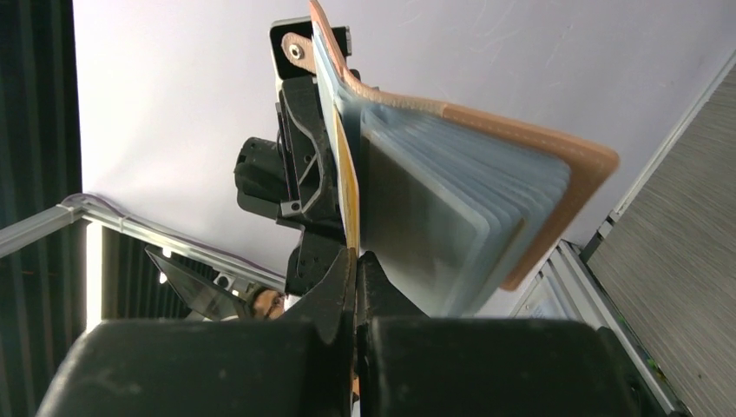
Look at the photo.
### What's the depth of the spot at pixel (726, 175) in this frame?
~39.6 centimeters

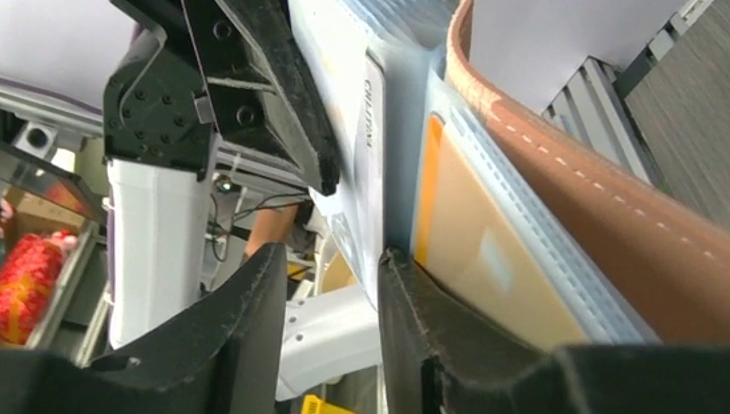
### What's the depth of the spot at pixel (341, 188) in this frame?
~15.3 centimeters

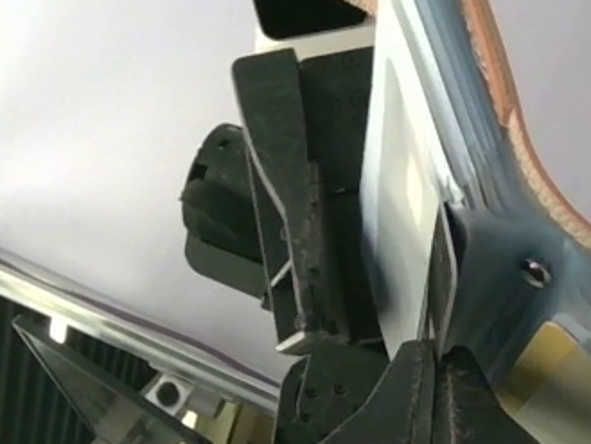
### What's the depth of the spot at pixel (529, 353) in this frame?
~13.9 centimeters

